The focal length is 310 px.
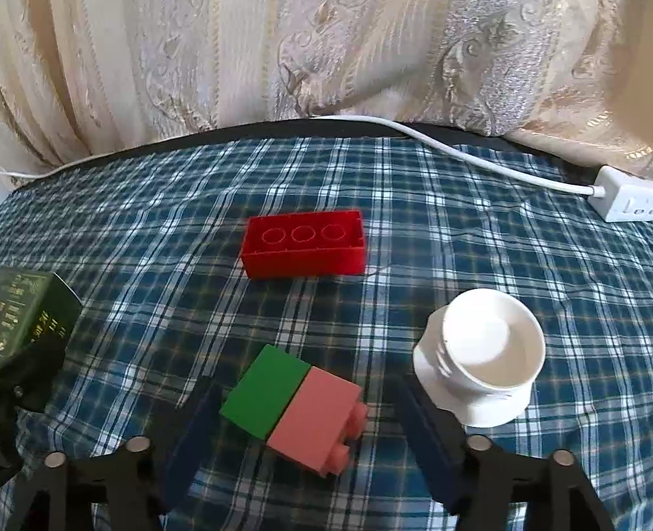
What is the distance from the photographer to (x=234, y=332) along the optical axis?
149 millimetres

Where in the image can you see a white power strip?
(635, 196)

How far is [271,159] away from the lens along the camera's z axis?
0.893ft

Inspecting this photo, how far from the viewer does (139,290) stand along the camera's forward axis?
0.568 ft

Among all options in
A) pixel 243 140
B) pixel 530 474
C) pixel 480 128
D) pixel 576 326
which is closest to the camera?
pixel 530 474

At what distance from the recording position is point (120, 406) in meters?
0.120

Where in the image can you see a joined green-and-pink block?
(296, 411)

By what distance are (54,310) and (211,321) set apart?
8.4cm

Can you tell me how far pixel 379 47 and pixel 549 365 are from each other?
10.75 inches

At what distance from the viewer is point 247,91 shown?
11.74 inches

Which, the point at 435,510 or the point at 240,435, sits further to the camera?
the point at 240,435

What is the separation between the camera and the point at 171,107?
1.048 ft

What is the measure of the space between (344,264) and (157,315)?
0.108m

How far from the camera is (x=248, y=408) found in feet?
0.307

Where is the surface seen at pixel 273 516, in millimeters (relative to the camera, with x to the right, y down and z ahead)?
(-19, 94, 90)

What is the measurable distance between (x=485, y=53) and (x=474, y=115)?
0.233ft

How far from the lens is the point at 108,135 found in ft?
1.137

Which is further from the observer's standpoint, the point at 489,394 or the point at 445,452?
the point at 489,394

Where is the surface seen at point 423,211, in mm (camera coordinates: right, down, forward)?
(66, -38, 206)
